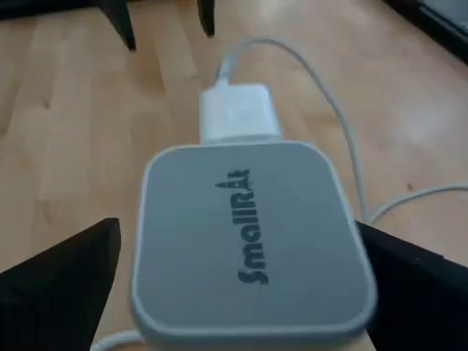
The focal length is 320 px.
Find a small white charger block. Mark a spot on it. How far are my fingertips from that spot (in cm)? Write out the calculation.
Where the fingertips would meet: at (224, 230), depth ≈ 10.9 cm
Small white charger block: at (253, 276), depth ≈ 7.1 cm
Ahead = object depth − fingertip depth = 7.1 − 10.9 = -3.8 cm
Right of the fingertips ≈ 0.3 cm
Down from the fingertips ≈ 0.4 cm
Distance = √(ahead² + right² + down²) = √((-3.8)² + 0.3² + 0.4²) = 3.8 cm
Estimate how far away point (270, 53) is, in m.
0.393
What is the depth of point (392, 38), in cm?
39.9
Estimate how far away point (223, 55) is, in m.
0.396
